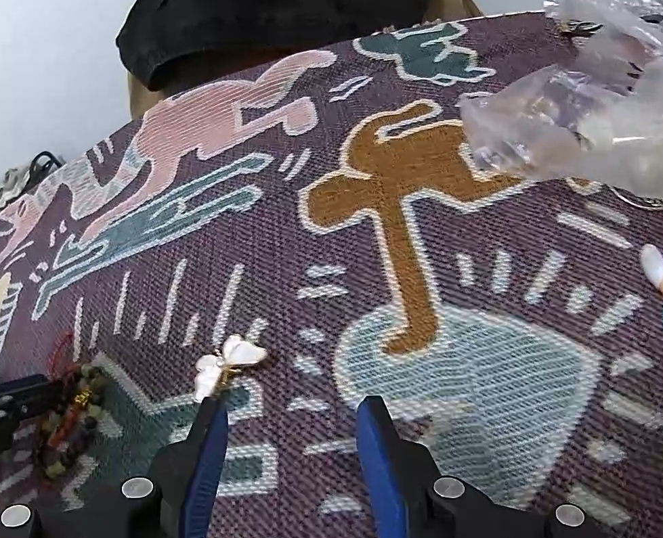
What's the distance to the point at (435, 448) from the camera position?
It's about 14.4 cm away.

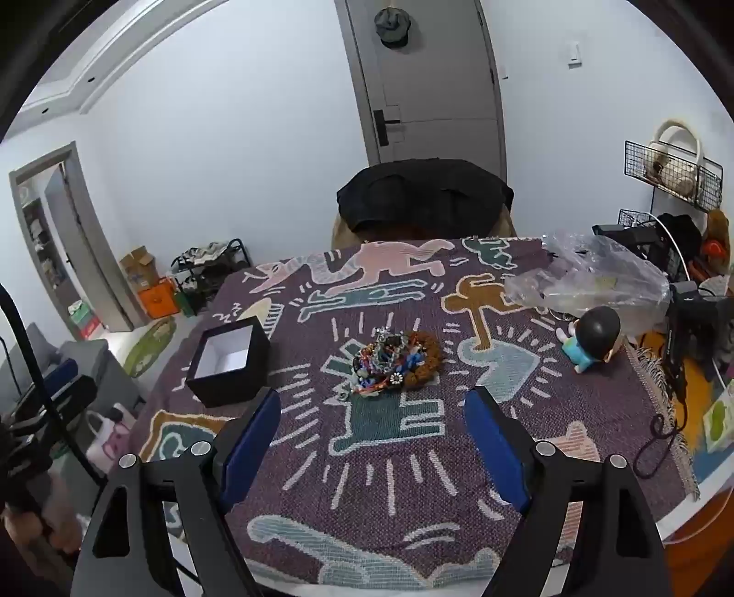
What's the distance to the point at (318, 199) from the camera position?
It's about 174.3 cm away.

